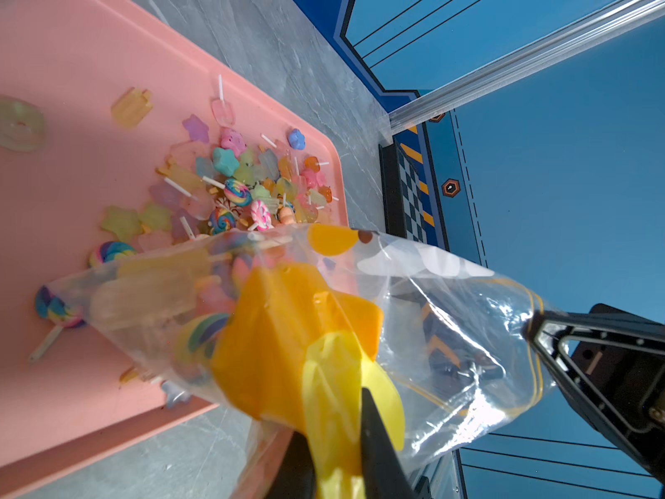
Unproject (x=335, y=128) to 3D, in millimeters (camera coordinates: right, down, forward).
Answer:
(5, -186, 455)

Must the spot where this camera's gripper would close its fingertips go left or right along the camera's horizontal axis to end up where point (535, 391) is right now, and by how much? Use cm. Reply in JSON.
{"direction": "right", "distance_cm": 10.6}

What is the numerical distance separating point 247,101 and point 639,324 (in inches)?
13.57

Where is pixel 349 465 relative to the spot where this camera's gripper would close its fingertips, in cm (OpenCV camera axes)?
(0.1, 0.0, -2.7)

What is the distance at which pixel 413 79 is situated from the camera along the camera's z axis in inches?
25.72

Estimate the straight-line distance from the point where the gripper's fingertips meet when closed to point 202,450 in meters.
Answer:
0.160

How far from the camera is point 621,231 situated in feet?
1.672

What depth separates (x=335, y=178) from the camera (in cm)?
41.1

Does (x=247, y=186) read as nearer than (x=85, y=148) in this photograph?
No

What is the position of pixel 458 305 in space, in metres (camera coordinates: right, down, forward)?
(0.064, 0.027, 0.140)

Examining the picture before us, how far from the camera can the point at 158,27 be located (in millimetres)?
216

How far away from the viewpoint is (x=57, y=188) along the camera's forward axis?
157mm

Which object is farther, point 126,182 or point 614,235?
point 614,235

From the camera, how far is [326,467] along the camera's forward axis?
67mm

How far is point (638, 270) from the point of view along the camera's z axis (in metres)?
0.494

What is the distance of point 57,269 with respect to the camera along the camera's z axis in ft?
0.499

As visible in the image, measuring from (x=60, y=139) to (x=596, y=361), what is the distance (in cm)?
33.5

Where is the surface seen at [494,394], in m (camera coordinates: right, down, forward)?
(0.083, 0.069, 0.141)

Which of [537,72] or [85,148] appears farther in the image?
[537,72]

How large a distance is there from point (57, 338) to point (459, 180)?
73.9cm

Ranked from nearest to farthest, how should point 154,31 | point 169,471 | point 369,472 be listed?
1. point 369,472
2. point 169,471
3. point 154,31

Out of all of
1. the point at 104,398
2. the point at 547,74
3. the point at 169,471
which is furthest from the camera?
the point at 547,74

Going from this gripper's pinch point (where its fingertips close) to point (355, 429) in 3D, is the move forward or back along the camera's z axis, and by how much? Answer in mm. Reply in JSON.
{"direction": "back", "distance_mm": 22}

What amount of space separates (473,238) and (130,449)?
26.98 inches

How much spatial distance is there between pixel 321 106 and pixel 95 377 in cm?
40.0

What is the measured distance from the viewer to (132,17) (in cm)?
20.4

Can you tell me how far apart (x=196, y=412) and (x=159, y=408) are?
0.071ft
